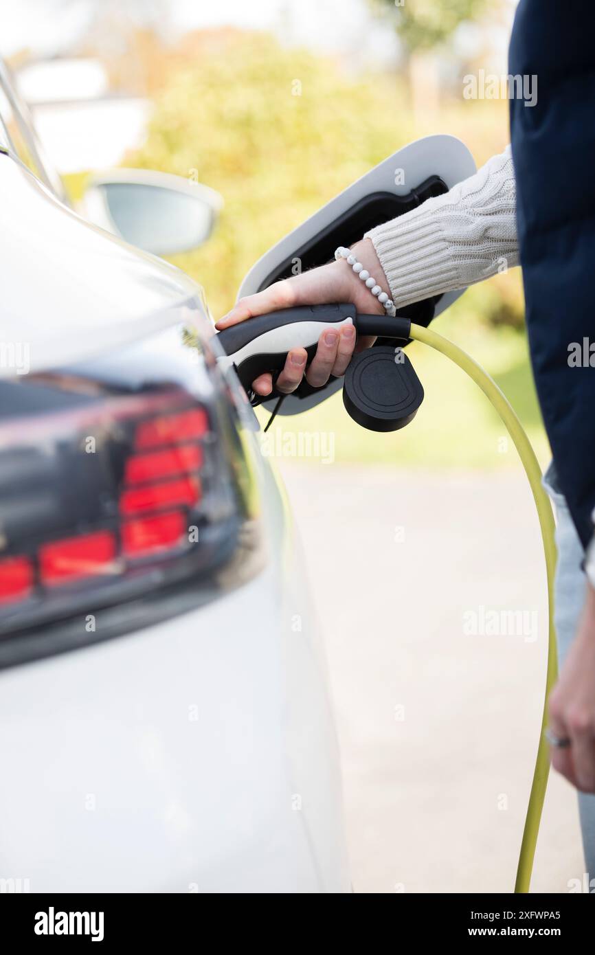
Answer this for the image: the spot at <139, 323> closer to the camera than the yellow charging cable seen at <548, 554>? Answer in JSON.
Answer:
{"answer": true}
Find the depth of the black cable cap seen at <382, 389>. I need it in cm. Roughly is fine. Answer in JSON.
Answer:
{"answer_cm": 117}
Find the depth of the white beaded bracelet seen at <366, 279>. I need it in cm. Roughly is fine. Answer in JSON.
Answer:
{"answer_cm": 126}
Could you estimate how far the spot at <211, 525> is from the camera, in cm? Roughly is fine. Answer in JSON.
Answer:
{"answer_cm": 94}
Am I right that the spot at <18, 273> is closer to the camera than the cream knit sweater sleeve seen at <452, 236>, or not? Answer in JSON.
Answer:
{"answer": true}
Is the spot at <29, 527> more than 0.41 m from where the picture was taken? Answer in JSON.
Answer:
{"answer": true}
